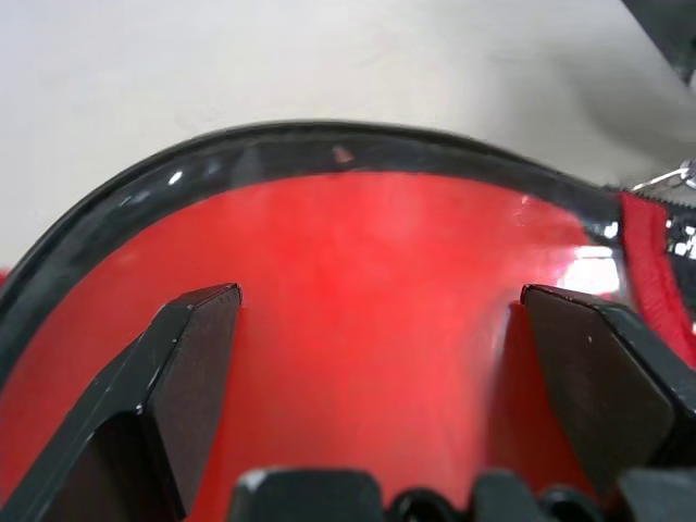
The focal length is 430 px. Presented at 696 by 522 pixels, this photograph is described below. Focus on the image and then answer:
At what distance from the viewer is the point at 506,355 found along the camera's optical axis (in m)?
0.10

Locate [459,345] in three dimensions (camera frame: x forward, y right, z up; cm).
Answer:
(10.3, 2.7, -2.0)

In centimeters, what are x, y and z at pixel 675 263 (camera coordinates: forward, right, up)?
(11.3, 8.7, 0.0)

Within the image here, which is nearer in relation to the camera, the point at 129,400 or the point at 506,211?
the point at 129,400

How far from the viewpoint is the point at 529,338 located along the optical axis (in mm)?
104

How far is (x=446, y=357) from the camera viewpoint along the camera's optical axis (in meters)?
0.10

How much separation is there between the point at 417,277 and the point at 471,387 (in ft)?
0.10

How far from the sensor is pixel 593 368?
74 mm

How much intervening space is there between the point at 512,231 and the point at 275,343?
7.0 centimetres

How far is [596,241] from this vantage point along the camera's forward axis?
0.12m

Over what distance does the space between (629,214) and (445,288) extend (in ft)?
0.19

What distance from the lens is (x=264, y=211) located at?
0.12m

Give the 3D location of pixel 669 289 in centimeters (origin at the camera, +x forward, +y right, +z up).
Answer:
(10.8, 8.2, -0.7)

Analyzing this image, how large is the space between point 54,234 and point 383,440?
0.10 metres

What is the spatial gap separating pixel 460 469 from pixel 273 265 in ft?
0.21

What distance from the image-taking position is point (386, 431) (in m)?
0.10

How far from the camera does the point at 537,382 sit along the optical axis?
0.10m

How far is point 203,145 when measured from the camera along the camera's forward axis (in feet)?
0.40

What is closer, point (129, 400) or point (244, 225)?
point (129, 400)

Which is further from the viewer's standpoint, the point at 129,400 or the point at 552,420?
the point at 552,420

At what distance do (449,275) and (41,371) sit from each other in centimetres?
9.7

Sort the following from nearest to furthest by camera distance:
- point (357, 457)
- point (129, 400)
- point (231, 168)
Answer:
1. point (129, 400)
2. point (357, 457)
3. point (231, 168)

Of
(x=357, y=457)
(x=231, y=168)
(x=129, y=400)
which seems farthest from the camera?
(x=231, y=168)
